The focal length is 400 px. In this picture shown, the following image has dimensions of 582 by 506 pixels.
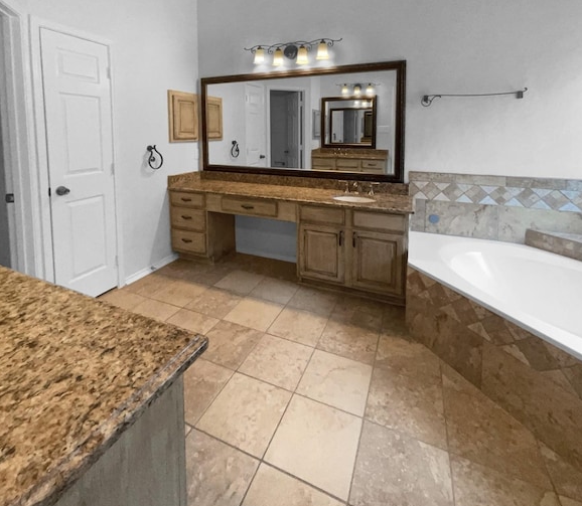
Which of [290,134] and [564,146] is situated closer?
[564,146]

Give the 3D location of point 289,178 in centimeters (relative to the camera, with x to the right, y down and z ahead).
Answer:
(-2, -73, 387)

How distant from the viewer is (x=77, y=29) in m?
2.76

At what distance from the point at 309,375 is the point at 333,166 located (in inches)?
82.1

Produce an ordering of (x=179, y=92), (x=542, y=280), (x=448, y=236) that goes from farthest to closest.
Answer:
(x=179, y=92) → (x=448, y=236) → (x=542, y=280)

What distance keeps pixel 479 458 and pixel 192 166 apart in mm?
3561

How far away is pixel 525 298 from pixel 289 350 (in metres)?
1.64

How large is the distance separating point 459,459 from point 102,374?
5.09ft

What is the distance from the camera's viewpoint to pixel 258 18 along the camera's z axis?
3.72 metres

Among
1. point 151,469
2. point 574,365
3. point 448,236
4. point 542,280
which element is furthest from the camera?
point 448,236

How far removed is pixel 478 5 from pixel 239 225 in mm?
2830

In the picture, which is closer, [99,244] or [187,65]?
[99,244]

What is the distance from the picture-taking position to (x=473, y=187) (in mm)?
3179

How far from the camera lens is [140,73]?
11.1ft

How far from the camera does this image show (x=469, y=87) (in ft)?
10.1

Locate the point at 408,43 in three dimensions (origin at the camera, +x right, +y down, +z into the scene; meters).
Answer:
(0.93, -1.67, 3.21)

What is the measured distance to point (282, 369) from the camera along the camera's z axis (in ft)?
7.44

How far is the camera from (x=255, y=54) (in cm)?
377

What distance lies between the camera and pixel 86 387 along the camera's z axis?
2.20 feet

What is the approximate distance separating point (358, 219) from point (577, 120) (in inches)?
64.6

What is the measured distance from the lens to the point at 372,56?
11.0 feet

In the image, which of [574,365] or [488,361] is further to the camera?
[488,361]

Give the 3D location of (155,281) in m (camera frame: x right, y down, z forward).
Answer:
(-1.22, 0.25, 3.54)
